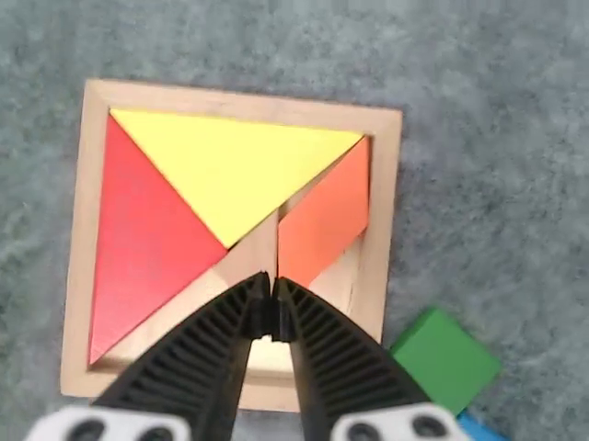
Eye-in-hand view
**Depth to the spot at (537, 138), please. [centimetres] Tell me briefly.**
It's roughly 17.3 centimetres from the lens.

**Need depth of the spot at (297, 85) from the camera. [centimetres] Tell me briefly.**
The spot at (297, 85) sits about 17.0 centimetres away.

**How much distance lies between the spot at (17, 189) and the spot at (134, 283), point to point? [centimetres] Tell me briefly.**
~6.1 centimetres

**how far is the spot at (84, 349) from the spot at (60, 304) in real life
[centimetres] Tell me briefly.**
Around 2.1 centimetres.

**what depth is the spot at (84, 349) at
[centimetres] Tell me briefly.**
Looks like 16.1 centimetres.

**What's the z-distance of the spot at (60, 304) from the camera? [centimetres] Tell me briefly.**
Around 16.7 centimetres.

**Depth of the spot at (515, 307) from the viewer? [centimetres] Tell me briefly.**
About 17.5 centimetres from the camera.

